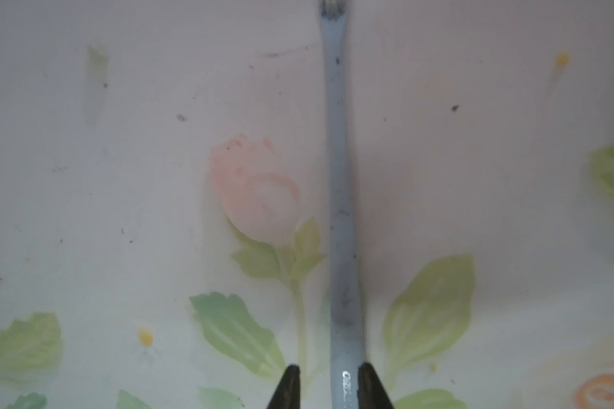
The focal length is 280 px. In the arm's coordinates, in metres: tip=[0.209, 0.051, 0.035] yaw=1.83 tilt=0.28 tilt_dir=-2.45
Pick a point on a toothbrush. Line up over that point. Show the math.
Toothbrush: at (348, 346)
Spot straight below the gripper: (337, 324)
Gap right in the image: about 0.004 m
Gap up in the image: about -0.010 m
Image right, in the arm's axes = (cos(yaw), sin(yaw)) = (cos(1.83), sin(1.83)) = (-0.256, 0.967)
Image up, in the arm's axes = (-sin(yaw), cos(yaw)) = (-0.967, -0.256)
Move = gap right * image right + gap up * image up = 0.004 * (-0.256, 0.967) + (-0.010) * (-0.967, -0.256) = (0.009, 0.006) m
Target = tip + move = (0.209, 0.051) + (0.009, 0.006) = (0.218, 0.057) m
Distance to move = sqrt(0.009^2 + 0.006^2) = 0.011 m
Lined up before the move (within 0.02 m)? 0.011 < 0.02, so yes
